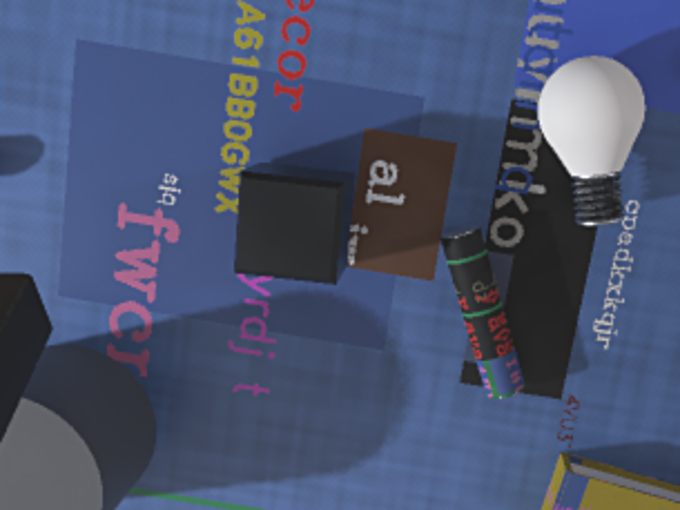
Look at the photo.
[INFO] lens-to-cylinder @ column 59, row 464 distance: 0.203 m
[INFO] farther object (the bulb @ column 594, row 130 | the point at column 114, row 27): The point at column 114, row 27
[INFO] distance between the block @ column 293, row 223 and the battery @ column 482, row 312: 0.053 m
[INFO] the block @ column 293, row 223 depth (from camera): 0.197 m
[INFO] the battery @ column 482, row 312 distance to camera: 0.210 m
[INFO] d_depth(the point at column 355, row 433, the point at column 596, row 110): 0.049 m
